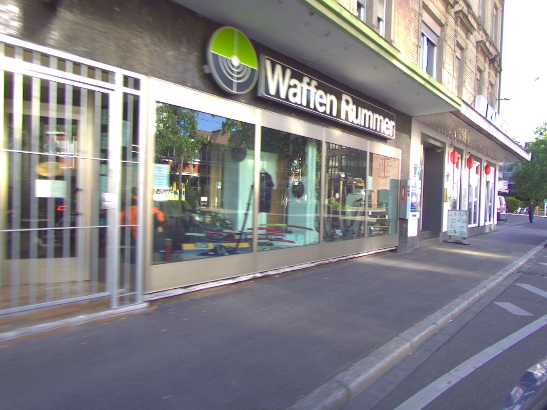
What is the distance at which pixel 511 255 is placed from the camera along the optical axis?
30.6 feet

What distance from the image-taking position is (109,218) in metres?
3.64

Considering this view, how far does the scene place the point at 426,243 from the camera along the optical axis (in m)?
10.7

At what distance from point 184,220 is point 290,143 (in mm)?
2553

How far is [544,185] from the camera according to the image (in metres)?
53.5

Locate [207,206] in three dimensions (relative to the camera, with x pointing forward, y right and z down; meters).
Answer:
(6.42, -1.27, 0.02)

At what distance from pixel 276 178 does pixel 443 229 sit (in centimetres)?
784

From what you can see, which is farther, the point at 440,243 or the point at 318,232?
the point at 440,243

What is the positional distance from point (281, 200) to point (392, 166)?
3.94 m

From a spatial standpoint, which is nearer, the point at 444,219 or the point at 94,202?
the point at 94,202

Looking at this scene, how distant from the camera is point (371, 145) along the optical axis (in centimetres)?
780

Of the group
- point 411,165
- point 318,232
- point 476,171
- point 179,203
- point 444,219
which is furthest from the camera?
point 476,171

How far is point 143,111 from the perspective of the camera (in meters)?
3.88

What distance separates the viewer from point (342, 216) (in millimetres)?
8759

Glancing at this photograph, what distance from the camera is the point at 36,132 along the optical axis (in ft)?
10.1

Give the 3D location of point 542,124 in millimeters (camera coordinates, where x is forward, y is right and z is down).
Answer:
(51040, 39682, -11388)

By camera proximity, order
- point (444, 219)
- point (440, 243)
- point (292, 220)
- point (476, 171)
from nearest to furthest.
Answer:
point (292, 220) < point (440, 243) < point (444, 219) < point (476, 171)

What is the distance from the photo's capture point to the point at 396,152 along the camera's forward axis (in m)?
8.77

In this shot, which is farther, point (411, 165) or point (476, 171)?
point (476, 171)

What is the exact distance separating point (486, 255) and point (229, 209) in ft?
23.5

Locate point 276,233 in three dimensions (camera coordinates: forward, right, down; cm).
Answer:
(616, 5, 49)

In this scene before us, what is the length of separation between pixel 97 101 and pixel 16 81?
2.26 feet

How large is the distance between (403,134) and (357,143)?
257cm
